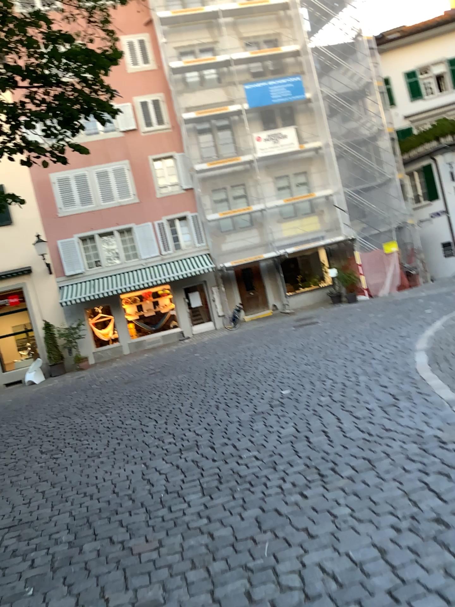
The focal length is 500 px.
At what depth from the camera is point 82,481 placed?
178 inches

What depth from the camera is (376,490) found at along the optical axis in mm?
3117

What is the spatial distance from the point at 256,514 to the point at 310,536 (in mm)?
493

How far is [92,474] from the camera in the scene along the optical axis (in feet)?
15.3

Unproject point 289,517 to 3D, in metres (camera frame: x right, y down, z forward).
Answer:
(0.38, 1.32, 3.03)

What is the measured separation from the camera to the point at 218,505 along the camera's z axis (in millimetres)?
3439

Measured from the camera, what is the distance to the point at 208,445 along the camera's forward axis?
4.86 m

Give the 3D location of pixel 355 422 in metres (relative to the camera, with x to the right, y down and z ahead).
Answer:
(1.18, 1.14, 4.59)

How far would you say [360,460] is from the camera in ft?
12.1

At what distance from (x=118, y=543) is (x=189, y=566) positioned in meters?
0.66

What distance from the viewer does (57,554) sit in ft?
10.3

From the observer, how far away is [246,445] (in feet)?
15.0

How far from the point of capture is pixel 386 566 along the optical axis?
2.33 m

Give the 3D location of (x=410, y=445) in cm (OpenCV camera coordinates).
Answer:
(137, 111, 376)
